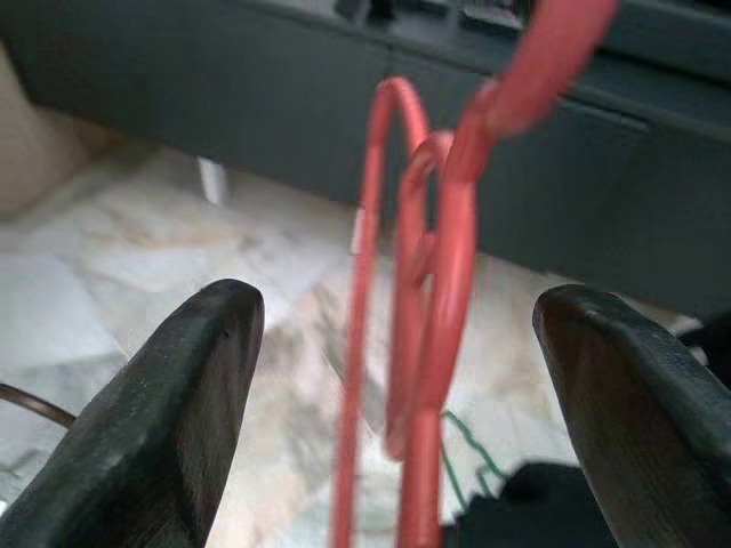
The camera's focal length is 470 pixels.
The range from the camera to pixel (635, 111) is 616 millimeters.
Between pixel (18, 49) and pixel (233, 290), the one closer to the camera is pixel (233, 290).
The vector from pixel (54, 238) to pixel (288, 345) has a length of 555 millimeters.
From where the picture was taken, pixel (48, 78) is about 877 millimeters away.
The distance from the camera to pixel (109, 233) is 999 millimeters.
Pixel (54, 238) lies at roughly 969 millimeters from the camera.
